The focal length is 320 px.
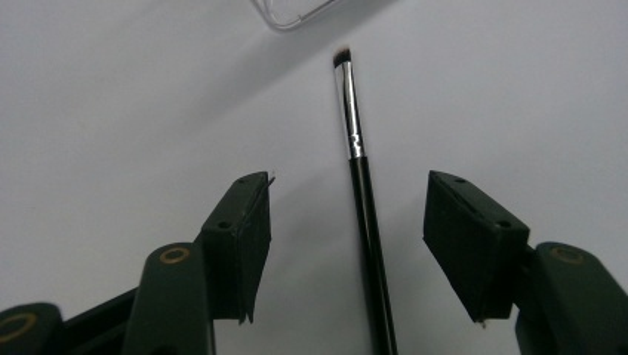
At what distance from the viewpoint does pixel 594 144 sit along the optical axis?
130 millimetres

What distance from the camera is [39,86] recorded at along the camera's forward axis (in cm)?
14.2

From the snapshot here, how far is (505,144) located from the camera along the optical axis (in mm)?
131

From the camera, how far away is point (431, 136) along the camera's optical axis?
133 millimetres

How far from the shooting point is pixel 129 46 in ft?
0.473

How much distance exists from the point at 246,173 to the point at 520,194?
0.364 ft

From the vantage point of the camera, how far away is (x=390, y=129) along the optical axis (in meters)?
0.134

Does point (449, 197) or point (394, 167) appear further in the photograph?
point (394, 167)

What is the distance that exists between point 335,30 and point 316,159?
2.32 inches

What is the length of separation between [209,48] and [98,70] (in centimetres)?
5.1

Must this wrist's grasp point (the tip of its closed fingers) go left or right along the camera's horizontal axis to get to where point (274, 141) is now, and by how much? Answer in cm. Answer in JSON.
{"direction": "left", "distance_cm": 2.6}

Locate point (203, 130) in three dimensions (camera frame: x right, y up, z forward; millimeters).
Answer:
(-47, 20, 136)

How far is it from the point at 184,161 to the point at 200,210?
2.2cm

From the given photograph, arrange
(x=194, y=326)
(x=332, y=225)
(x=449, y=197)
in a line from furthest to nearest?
(x=332, y=225) → (x=449, y=197) → (x=194, y=326)

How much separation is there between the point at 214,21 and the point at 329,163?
84 millimetres

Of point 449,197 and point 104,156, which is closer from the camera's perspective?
point 449,197

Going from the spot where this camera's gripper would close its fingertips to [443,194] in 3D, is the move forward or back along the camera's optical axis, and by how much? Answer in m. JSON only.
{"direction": "back", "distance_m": 0.026}

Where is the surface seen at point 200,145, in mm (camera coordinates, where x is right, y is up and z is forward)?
(-48, 13, 135)

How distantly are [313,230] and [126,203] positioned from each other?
7.8 centimetres

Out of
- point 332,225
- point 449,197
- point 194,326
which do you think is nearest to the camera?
point 194,326

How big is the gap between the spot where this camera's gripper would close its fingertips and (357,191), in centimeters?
1.8

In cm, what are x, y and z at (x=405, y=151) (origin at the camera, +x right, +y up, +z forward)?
(3.7, 1.1, 13.2)

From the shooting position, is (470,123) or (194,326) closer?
(194,326)

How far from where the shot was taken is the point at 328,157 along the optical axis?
13.3 centimetres

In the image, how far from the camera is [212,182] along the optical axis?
133mm

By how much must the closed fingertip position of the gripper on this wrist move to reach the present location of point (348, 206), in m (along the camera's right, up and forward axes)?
(0.004, -0.004, 0.016)

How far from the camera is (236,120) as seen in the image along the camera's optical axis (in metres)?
0.137
